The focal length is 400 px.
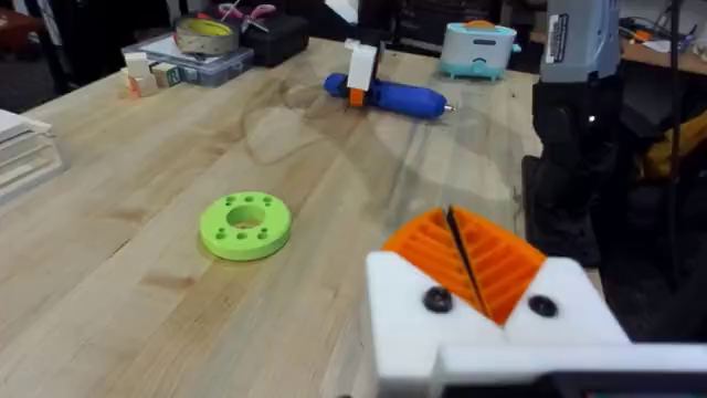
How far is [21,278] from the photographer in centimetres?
34.7

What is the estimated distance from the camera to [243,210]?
416 mm

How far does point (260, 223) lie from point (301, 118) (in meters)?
0.259

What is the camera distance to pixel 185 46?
697 mm

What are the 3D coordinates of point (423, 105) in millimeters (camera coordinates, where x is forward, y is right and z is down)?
(626, 114, -151)

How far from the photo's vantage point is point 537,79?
0.844 m

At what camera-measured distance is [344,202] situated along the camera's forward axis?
463mm

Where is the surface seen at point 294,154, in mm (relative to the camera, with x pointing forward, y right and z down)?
(538, -75, -65)

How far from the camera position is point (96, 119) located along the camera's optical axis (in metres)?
0.576

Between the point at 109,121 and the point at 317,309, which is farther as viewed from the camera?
the point at 109,121

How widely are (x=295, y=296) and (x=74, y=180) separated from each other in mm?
308

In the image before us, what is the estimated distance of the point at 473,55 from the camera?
77.1 centimetres

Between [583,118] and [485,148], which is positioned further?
[485,148]

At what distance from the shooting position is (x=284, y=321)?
1.087 feet

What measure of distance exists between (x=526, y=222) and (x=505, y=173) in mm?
108

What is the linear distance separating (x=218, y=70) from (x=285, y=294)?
1.561 ft

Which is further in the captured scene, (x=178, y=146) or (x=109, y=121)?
(x=109, y=121)

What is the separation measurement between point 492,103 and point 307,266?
1.677ft

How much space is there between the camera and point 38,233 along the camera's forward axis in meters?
0.390

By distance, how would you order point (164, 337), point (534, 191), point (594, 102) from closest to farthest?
1. point (164, 337)
2. point (594, 102)
3. point (534, 191)

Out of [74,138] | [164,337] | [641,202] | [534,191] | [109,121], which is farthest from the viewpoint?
[641,202]

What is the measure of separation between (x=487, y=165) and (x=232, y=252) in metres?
0.359

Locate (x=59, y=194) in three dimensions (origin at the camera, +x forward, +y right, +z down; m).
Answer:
(0.440, -0.319, -0.010)
